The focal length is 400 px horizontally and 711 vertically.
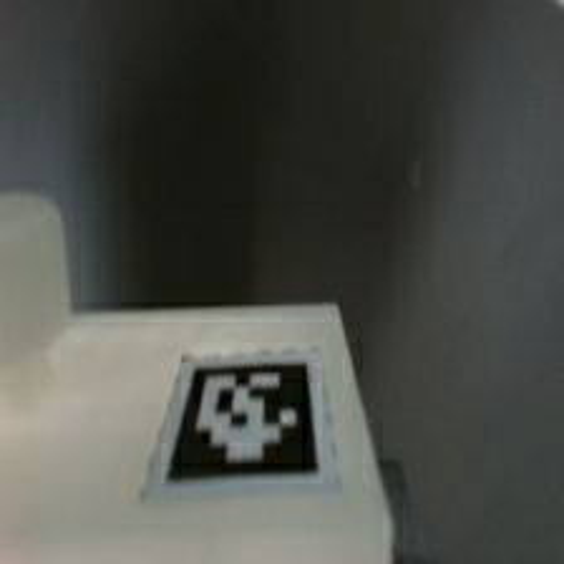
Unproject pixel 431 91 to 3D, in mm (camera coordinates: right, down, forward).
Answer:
(44, -31, 119)

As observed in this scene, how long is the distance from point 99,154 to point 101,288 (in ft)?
0.080

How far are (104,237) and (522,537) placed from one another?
0.518 feet

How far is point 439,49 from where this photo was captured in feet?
0.385

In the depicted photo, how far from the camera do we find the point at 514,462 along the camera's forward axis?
141 mm

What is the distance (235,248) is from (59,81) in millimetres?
58

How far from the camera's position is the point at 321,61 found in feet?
0.386

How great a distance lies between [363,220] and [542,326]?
6.4 centimetres

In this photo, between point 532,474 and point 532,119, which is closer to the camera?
point 532,119

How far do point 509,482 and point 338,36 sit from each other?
10.7 centimetres

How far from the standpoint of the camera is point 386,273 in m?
0.129

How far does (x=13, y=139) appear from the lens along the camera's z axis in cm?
12.0

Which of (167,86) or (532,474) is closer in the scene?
(167,86)

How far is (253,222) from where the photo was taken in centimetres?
12.6

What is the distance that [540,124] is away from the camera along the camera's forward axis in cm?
12.1

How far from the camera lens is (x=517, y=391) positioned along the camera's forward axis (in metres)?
0.137

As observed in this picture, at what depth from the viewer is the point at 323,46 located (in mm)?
117

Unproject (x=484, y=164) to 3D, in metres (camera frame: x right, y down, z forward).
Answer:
(0.061, -0.020, 0.123)

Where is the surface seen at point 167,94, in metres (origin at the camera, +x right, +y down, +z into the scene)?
(-0.035, -0.031, 0.119)

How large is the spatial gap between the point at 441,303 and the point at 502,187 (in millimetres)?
27
